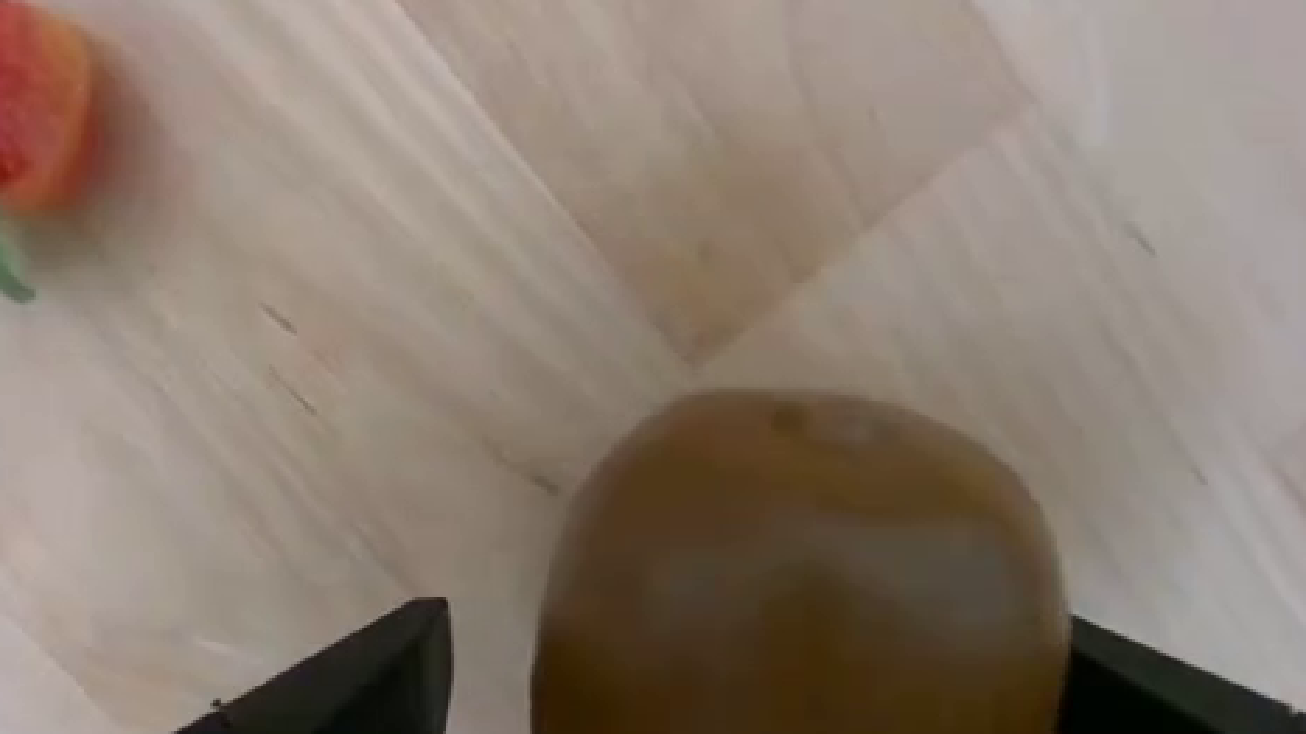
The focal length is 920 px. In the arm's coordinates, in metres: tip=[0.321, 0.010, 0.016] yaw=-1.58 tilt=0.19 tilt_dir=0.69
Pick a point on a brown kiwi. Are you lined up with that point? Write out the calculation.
Brown kiwi: pixel (797, 682)
Spot straight below the gripper: (722, 636)
Offset right in the picture ≈ 0.008 m
Offset up in the picture ≈ 0.005 m (as if seen from straight overhead; perspective puts the point's pixel below the landing spot)
Picture right, in the arm's axes = (cos(yaw), sin(yaw)) = (cos(-1.58), sin(-1.58)) = (-0.009, -1.000)
Picture up, in the arm's axes = (-sin(yaw), cos(yaw)) = (1.000, -0.009)
Move = offset right · picture right + offset up · picture up = 0.008 · (-0.009, -1.000) + 0.005 · (1.000, -0.009) = (0.005, -0.008) m
Target = tip + move = (0.321, 0.010) + (0.005, -0.008) = (0.326, 0.002) m
Length of the move = √(0.005² + (-0.008)²) = 0.009 m
Lined up (within 0.02 m)? 0.009 < 0.02, so yes
